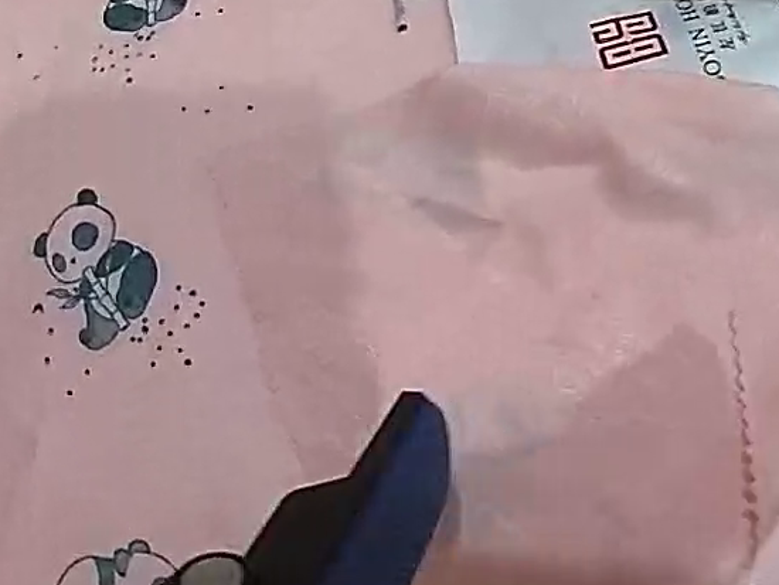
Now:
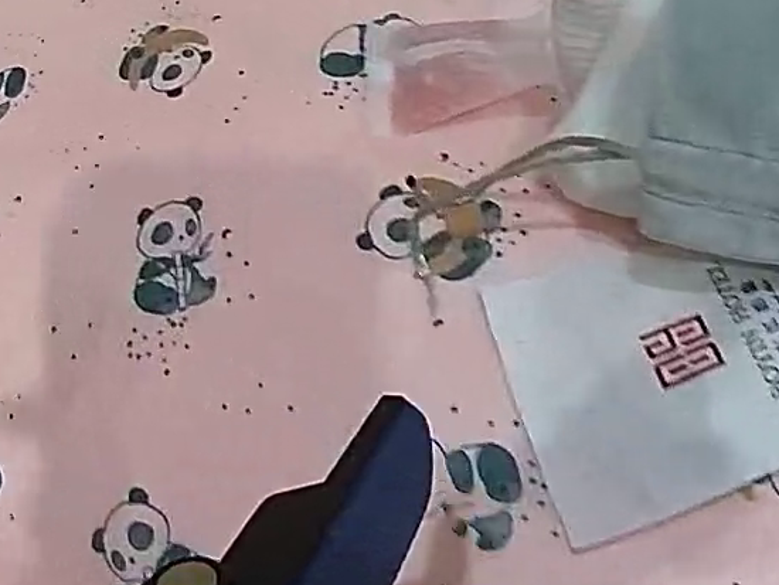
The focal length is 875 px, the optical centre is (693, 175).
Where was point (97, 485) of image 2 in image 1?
[46, 192]
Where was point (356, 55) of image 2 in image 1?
out of view
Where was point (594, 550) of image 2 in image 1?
[548, 235]
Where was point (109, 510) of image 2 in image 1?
[56, 214]
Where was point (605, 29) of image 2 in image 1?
out of view
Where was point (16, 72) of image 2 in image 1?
out of view
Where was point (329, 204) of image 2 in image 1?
out of view
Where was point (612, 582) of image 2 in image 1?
[566, 267]
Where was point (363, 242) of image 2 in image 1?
out of view
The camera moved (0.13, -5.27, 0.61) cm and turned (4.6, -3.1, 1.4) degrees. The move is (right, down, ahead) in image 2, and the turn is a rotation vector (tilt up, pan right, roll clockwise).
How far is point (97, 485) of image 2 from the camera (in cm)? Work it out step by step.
Same point in image 1: (46, 192)
Lens distortion: too large to triangulate
Depth ≈ 16.3 cm
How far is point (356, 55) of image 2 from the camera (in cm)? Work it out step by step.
Same point in image 1: out of view, so can't triangulate
Depth ≈ 24.6 cm
